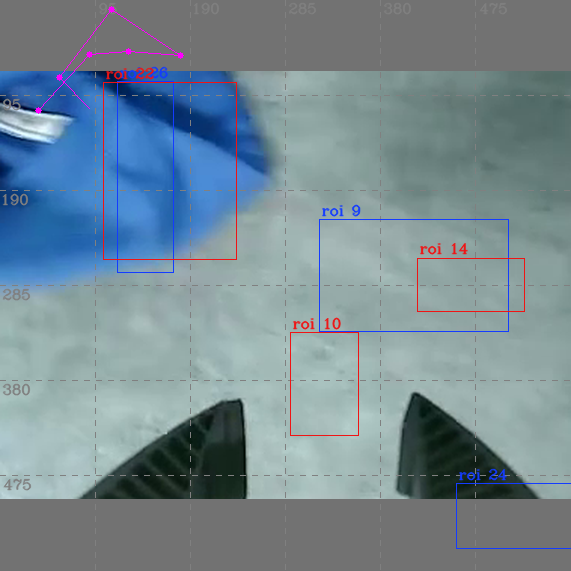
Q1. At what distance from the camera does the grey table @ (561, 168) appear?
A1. 18.8 centimetres

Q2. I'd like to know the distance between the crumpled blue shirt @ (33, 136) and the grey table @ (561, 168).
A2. 14.7 centimetres

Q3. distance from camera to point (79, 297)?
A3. 20.4 centimetres

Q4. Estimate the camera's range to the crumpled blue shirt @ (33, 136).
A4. 19.5 centimetres

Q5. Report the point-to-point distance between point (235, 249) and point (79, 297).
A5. 5.0 centimetres

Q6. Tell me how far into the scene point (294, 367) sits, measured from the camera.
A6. 20.4 centimetres

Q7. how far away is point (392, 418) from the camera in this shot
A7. 20.7 centimetres

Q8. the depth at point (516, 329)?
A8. 19.8 centimetres

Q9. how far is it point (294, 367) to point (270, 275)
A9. 2.9 centimetres

